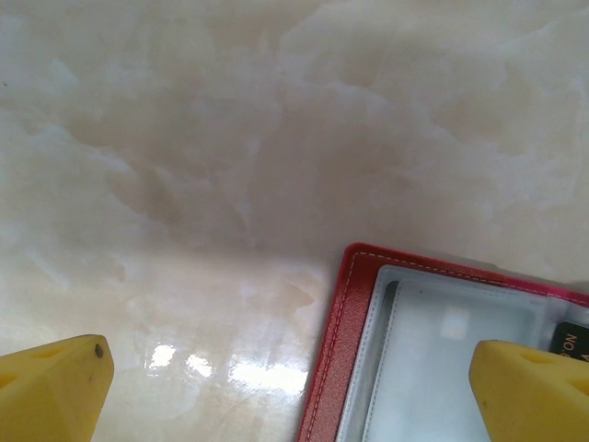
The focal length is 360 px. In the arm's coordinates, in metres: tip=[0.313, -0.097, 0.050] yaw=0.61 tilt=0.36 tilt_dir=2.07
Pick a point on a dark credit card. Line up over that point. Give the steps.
Dark credit card: pixel (569, 343)
Spot straight below the gripper: (286, 307)
Error right in the picture ~ 0.100 m
Error up in the picture ~ -0.012 m
Picture right, in the arm's axes = (cos(yaw), sin(yaw)) = (cos(0.61), sin(0.61)) = (0.820, 0.573)
Picture up, in the arm's axes = (-sin(yaw), cos(yaw)) = (-0.573, 0.820)
Move = error right * picture right + error up * picture up = 0.100 * (0.820, 0.573) + (-0.012) * (-0.573, 0.820) = (0.089, 0.047) m
New position = tip + move = (0.313, -0.097) + (0.089, 0.047) = (0.402, -0.050) m
Distance to move = sqrt(0.089**2 + 0.047**2) = 0.101 m
Lined up already (within 0.02 m)? 0.101 >= 0.02, so no
